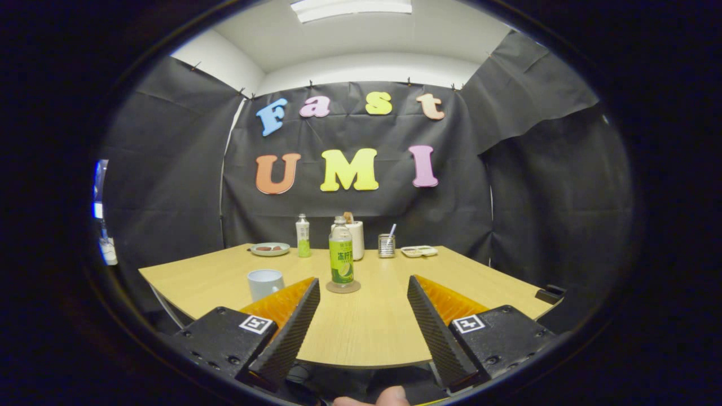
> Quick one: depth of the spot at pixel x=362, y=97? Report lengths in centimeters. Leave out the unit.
107.9
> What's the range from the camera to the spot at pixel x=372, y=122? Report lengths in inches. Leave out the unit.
41.8
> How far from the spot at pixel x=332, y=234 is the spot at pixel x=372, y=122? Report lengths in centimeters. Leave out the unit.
93.4
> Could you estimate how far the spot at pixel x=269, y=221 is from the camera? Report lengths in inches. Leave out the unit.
39.5
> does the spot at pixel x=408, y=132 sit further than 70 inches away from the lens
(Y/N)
N
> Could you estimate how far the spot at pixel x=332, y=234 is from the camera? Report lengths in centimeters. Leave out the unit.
46.9
